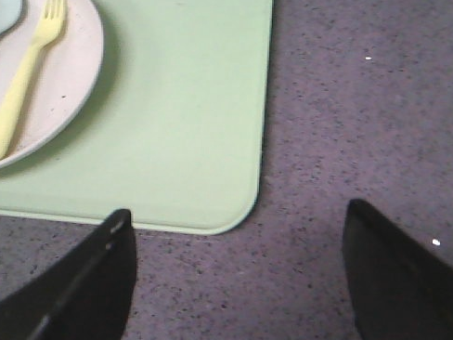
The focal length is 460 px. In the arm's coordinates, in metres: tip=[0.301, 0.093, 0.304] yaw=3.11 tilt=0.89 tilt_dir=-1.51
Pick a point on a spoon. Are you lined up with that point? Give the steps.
Spoon: pixel (3, 13)
Where the gripper would land if it went straight down: (286, 323)
Gap right in the image ≈ -0.226 m
Gap up in the image ≈ 0.246 m
Image right, in the arm's axes = (cos(yaw), sin(yaw)) = (cos(3.11), sin(3.11)) = (-1.000, 0.032)
Image up, in the arm's axes = (-sin(yaw), cos(yaw)) = (-0.032, -1.000)
Move = gap right × image right + gap up × image up = -0.226 × (-1.000, 0.032) + 0.246 × (-0.032, -1.000) = (0.218, -0.253) m
Goal = tip + move = (0.301, 0.093) + (0.218, -0.253) = (0.519, -0.160) m
Distance to move = √(0.218² + (-0.253)²) = 0.334 m
Lined up (within 0.02 m)? 0.334 ≥ 0.02, so no
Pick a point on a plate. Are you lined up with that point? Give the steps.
Plate: pixel (71, 63)
Where the gripper would land if it went straight down: (286, 323)
Gap right in the image ≈ -0.162 m
Gap up in the image ≈ 0.195 m
Image right, in the arm's axes = (cos(yaw), sin(yaw)) = (cos(3.11), sin(3.11)) = (-1.000, 0.032)
Image up, in the arm's axes = (-sin(yaw), cos(yaw)) = (-0.032, -1.000)
Move = gap right × image right + gap up × image up = -0.162 × (-1.000, 0.032) + 0.195 × (-0.032, -1.000) = (0.156, -0.200) m
Goal = tip + move = (0.301, 0.093) + (0.156, -0.200) = (0.457, -0.107) m
Distance to move = √(0.156² + (-0.200)²) = 0.254 m
Lined up (within 0.02 m)? 0.254 ≥ 0.02, so no
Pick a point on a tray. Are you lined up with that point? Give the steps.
Tray: pixel (161, 143)
Where the gripper would land if it went straight down: (286, 323)
Gap right in the image ≈ -0.084 m
Gap up in the image ≈ 0.122 m
Image right, in the arm's axes = (cos(yaw), sin(yaw)) = (cos(3.11), sin(3.11)) = (-1.000, 0.032)
Image up, in the arm's axes = (-sin(yaw), cos(yaw)) = (-0.032, -1.000)
Move = gap right × image right + gap up × image up = -0.084 × (-1.000, 0.032) + 0.122 × (-0.032, -1.000) = (0.080, -0.125) m
Goal = tip + move = (0.301, 0.093) + (0.080, -0.125) = (0.381, -0.032) m
Distance to move = √(0.080² + (-0.125)²) = 0.148 m
Lined up (within 0.02 m)? 0.148 ≥ 0.02, so no
